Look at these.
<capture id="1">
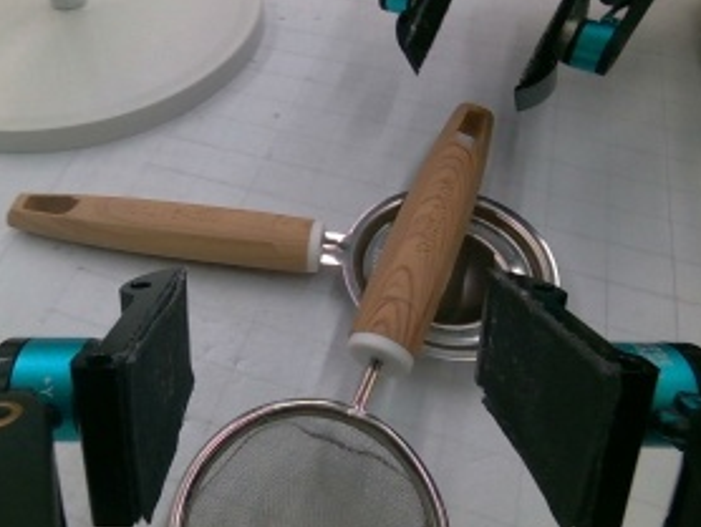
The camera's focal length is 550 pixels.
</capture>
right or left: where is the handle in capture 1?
Left

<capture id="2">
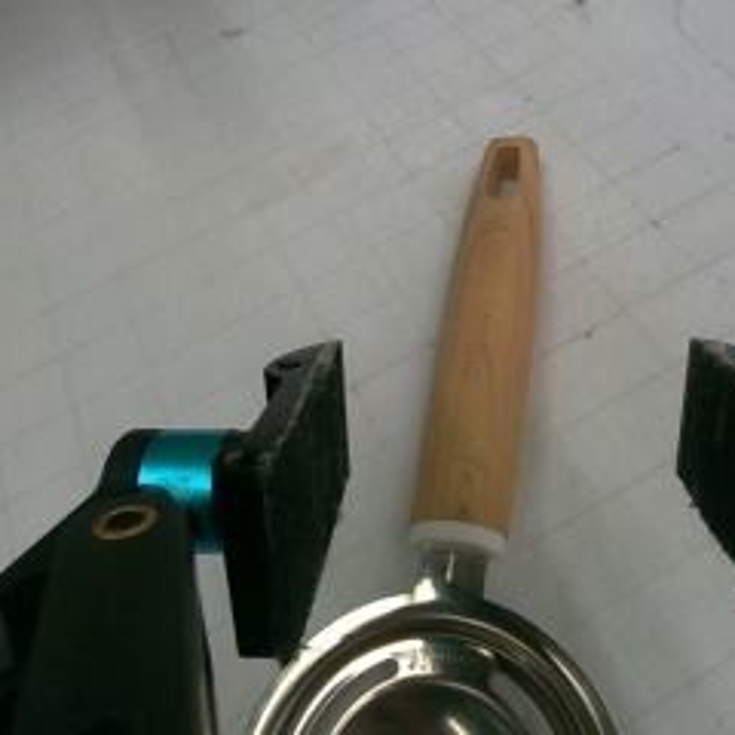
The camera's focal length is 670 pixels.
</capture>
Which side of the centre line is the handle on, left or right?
Right

